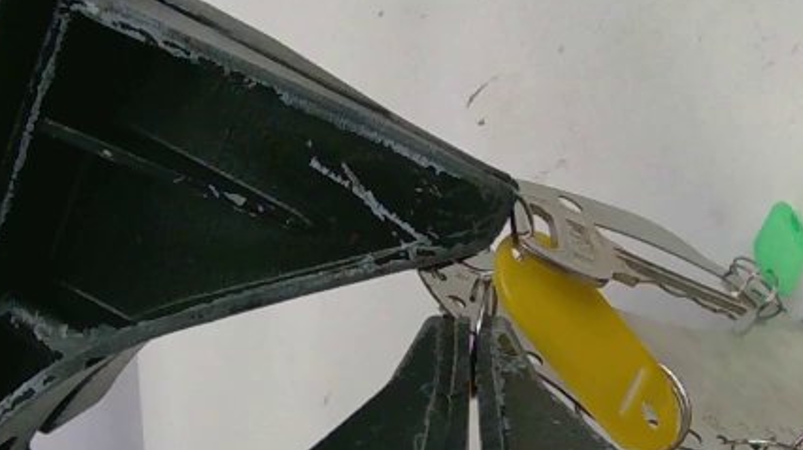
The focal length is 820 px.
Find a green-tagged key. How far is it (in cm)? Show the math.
Pixel: (783, 238)
Edges: (766, 280), (798, 216)
Size in pixels = sqrt((798 - 766)^2 + (280 - 216)^2) = 72 px
True size ≈ 2.7 cm
Distance from the camera = focal length * true size / size in pixels = 820 * 2.7 / 72 = 30.8 cm
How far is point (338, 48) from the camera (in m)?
0.56
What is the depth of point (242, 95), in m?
0.15
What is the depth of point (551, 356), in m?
0.16
